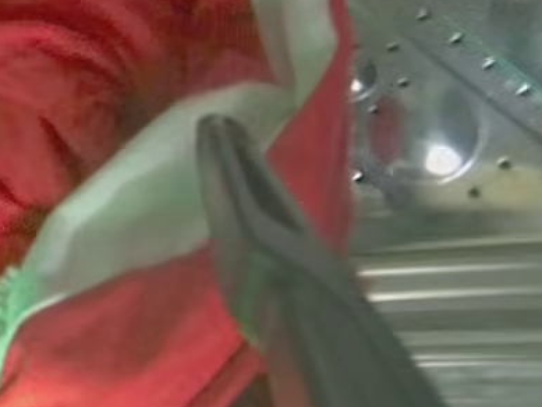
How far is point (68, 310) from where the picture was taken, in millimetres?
Somewhere near 125 mm.
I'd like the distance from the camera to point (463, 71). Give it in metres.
I'd say 0.21 m.
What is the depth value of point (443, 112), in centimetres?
About 21 cm.
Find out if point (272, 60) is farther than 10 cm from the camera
Yes
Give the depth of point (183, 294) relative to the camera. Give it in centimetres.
Depth: 13 cm.
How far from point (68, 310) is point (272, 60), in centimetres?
8 cm
